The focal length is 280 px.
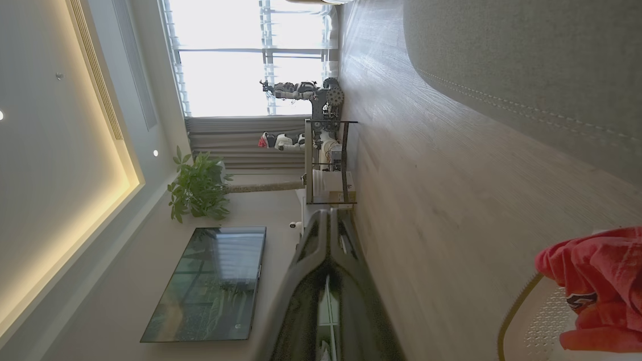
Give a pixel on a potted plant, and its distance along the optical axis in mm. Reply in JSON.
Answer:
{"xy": [197, 187], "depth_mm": 3104}

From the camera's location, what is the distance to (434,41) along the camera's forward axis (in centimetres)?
35.1

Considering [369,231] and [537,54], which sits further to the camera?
[369,231]

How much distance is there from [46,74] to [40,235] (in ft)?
4.751

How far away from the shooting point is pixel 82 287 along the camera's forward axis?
2.397 m

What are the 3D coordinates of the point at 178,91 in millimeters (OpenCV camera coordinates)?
(-1968, -1232, 3862)

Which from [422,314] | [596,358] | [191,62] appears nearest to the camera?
[596,358]

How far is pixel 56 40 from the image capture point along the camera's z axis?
260.2cm

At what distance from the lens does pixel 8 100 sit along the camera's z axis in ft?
7.112

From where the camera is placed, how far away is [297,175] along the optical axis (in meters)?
3.767

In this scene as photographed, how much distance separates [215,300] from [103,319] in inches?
33.64

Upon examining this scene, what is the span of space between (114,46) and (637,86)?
433.2cm

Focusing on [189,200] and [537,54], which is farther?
[189,200]

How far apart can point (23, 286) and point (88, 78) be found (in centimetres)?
209.3

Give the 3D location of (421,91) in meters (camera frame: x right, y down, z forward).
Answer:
(0.403, -0.355, 1.108)

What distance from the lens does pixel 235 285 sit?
2289 millimetres

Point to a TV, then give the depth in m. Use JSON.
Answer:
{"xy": [214, 284], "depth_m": 2.299}

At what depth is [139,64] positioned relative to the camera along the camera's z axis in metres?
3.640

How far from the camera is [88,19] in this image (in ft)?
9.239
